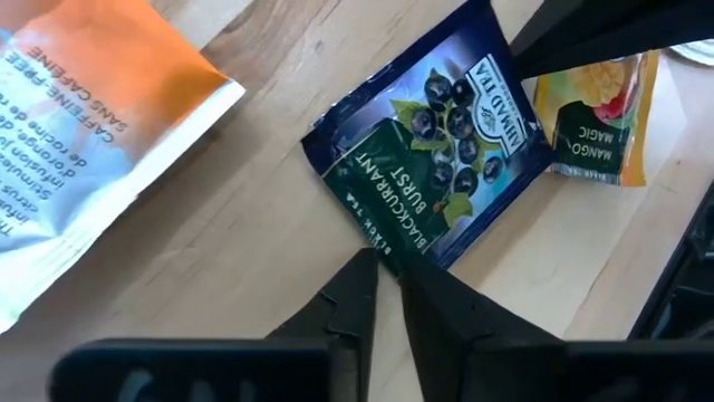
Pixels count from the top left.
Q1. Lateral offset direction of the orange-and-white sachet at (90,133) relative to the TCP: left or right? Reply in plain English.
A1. Relative to the end effector, the orange-and-white sachet at (90,133) falls on the left.

